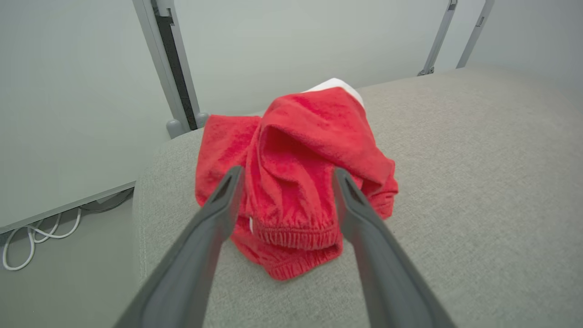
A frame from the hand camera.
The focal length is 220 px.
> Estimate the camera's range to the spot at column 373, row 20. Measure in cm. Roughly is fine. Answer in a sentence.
The spot at column 373, row 20 lies at roughly 73 cm from the camera.
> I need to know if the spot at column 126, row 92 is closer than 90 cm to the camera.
yes
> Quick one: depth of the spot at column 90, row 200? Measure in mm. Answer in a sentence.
The camera is separated from the spot at column 90, row 200 by 610 mm.
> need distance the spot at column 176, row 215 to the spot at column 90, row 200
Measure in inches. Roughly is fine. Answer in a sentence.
Measured in 3D, the distance from the spot at column 176, row 215 to the spot at column 90, row 200 is 23 in.
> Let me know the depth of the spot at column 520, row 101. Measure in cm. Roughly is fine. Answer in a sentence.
Looking through the camera, the spot at column 520, row 101 is about 44 cm away.
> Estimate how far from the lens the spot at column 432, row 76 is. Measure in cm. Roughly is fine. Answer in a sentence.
The range from the camera to the spot at column 432, row 76 is 55 cm.
